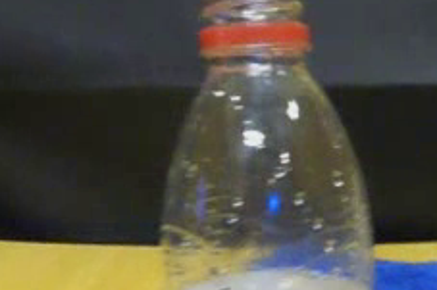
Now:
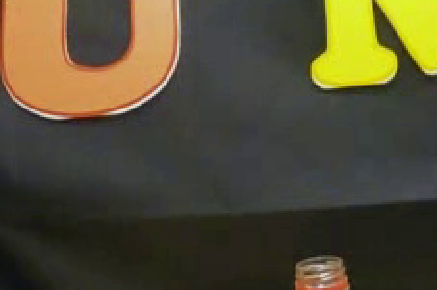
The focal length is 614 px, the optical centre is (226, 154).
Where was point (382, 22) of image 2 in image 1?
out of view
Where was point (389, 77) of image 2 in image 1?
out of view
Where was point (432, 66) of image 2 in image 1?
out of view
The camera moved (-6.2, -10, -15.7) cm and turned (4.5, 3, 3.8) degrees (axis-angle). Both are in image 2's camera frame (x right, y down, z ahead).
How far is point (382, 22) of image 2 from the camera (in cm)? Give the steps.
Match in image 1: out of view, so can't triangulate
Depth ≈ 71.4 cm
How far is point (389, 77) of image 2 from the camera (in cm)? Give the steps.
Match in image 1: out of view, so can't triangulate
Depth ≈ 70.8 cm
